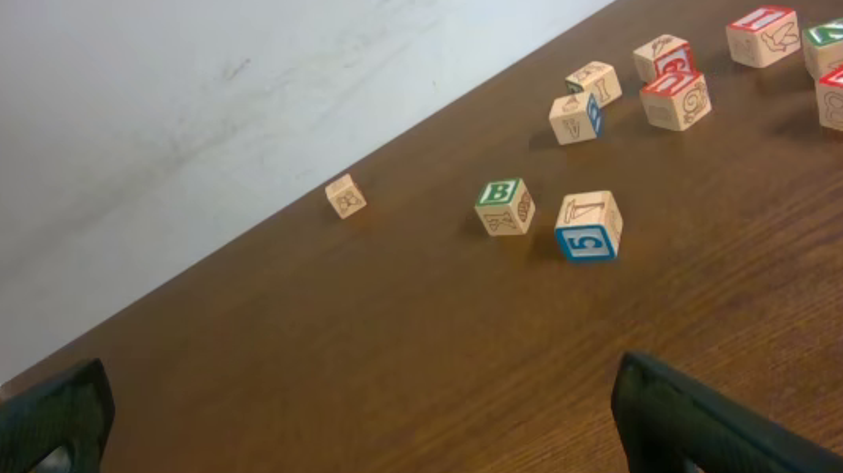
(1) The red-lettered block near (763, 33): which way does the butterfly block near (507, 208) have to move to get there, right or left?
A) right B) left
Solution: A)
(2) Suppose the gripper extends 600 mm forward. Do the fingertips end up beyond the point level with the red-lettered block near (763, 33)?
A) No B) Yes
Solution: B)
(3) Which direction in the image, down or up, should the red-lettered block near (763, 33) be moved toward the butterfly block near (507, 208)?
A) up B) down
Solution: B)
